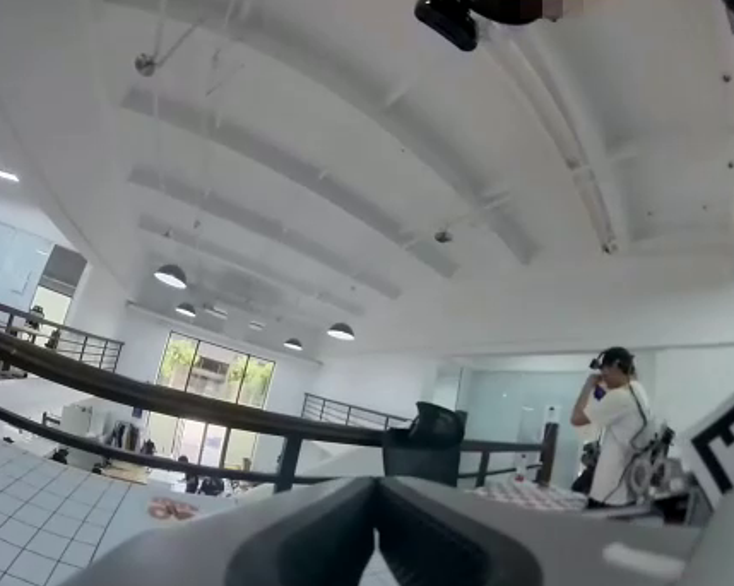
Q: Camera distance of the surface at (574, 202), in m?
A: 2.464
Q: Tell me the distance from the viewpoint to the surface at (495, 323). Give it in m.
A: 3.638
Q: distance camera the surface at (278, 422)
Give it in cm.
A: 76.7
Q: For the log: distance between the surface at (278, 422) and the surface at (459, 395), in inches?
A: 195.2
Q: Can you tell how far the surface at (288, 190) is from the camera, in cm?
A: 355.2
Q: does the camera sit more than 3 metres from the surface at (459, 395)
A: Yes.
